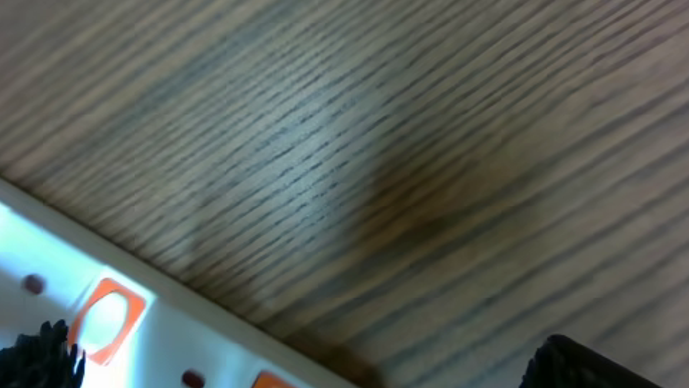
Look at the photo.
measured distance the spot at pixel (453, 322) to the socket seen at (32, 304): 12.9 centimeters
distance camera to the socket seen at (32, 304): 13.0 centimeters
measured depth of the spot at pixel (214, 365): 13.5 centimeters
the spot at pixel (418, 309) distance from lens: 15.6 centimeters
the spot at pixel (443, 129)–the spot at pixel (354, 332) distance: 7.3 centimeters
